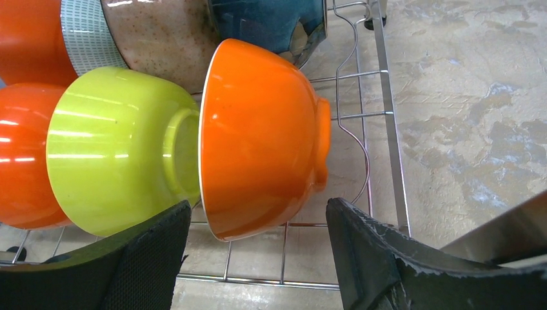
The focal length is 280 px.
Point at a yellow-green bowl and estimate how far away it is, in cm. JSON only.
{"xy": [122, 142], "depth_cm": 13.8}
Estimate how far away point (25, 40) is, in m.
0.232
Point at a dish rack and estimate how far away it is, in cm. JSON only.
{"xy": [386, 113], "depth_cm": 25.6}
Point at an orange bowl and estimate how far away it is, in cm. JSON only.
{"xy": [264, 116], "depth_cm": 12.6}
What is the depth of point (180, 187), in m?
0.160
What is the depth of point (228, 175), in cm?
11.8
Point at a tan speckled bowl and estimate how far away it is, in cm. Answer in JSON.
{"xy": [166, 37], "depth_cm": 17.5}
